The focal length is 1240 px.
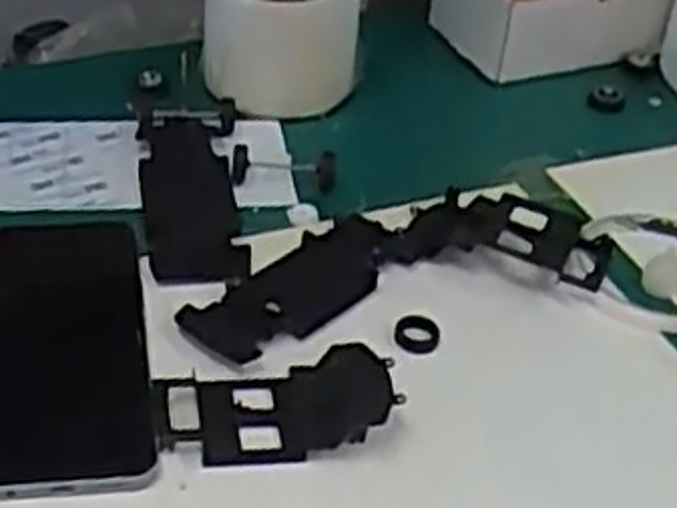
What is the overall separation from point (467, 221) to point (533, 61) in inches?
7.06

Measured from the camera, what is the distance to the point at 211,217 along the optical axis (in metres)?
0.60

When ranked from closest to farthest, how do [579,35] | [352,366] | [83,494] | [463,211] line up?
1. [83,494]
2. [352,366]
3. [463,211]
4. [579,35]

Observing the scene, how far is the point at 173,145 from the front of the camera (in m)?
0.66

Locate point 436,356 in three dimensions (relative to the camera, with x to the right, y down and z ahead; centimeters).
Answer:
(4.2, 4.4, 54.4)

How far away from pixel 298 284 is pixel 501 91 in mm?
223

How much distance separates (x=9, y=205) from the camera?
24.34 inches

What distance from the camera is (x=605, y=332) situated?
574 millimetres

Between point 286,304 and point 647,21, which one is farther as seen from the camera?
point 647,21

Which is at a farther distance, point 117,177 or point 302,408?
point 117,177

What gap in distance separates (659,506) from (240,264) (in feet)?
0.69

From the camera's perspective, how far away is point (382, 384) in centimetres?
51.0

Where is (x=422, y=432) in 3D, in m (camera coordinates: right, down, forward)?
(0.033, 0.071, 0.502)

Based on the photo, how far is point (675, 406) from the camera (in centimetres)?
54.4

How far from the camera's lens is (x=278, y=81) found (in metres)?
0.70

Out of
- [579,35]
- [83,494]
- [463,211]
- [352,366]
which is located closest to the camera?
[83,494]

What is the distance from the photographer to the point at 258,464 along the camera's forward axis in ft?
1.62

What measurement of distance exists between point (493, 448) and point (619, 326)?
111 mm

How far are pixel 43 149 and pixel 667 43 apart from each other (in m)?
0.38

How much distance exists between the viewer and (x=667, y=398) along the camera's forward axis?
1.793ft

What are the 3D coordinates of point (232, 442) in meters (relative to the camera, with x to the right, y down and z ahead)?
(-0.043, 0.076, 0.500)

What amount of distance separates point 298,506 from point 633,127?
0.35 metres
